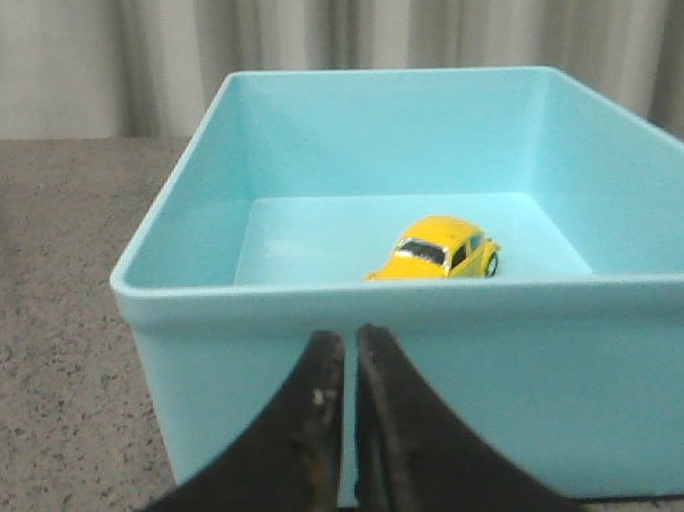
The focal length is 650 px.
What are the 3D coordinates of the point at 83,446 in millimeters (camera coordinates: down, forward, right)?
(78, 276, -106)

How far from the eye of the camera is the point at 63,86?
24.41 inches

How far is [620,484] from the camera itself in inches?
9.39

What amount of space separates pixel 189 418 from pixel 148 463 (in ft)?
0.228

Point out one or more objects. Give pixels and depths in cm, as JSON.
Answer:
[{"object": "yellow beetle", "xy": [440, 250], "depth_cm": 34.1}, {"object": "blue box", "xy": [323, 295], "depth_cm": 18.7}]

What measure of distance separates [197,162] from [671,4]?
1.787 ft

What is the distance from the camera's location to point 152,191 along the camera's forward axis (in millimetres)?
513

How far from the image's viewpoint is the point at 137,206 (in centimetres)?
49.0

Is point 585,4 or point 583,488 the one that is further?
point 585,4

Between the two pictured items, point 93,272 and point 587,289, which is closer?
point 587,289

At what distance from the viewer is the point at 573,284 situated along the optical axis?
191 millimetres

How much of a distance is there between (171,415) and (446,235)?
187 mm

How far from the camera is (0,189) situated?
51.8 cm

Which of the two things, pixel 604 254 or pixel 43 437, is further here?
pixel 604 254

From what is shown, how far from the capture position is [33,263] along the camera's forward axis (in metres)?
0.412

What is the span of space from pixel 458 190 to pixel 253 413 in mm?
319

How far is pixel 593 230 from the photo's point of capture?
1.290 ft

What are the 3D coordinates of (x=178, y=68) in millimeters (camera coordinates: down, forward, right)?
(-183, 633, -159)
